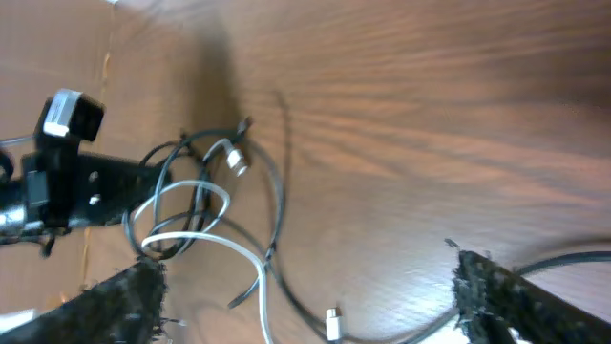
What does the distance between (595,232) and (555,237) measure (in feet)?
0.051

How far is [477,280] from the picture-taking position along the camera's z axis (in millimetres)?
84

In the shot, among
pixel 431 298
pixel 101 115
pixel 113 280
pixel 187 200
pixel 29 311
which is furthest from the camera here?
pixel 29 311

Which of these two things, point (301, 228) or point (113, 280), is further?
point (301, 228)

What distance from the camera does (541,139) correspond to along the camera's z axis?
0.164 meters

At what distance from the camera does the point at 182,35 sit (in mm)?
485

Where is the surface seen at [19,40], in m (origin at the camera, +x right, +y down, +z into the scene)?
(-0.638, -0.292, 0.693)

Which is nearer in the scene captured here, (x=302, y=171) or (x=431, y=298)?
(x=431, y=298)

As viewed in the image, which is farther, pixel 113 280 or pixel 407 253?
pixel 407 253

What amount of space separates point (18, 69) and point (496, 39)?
0.931 meters

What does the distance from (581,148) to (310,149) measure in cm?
18.4

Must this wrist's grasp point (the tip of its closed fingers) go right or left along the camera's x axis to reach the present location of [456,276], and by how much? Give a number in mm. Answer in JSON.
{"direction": "right", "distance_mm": 95}

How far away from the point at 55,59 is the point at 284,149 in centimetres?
76.2

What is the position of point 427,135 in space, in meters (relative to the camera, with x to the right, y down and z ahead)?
(0.084, -0.024, 0.208)

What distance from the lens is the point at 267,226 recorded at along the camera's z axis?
1.040 ft

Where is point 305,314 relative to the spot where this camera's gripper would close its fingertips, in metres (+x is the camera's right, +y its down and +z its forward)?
(0.002, 0.093, 0.180)

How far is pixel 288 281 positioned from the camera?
0.292 m

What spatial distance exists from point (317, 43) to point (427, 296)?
22.5 centimetres

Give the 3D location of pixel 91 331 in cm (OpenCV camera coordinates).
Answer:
(-5.0, 3.8, 7.2)

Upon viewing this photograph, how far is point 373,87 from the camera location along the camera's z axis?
23.8 cm

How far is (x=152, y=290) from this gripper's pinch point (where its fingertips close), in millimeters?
48

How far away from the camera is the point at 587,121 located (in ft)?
0.499

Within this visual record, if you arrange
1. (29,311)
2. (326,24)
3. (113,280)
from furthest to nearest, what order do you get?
1. (29,311)
2. (326,24)
3. (113,280)

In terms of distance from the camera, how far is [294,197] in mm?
292

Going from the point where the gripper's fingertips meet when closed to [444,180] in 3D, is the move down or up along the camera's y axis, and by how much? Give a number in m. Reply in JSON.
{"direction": "up", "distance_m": 0.029}

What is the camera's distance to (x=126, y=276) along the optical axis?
85 millimetres

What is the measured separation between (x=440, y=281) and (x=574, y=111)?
4.70 inches
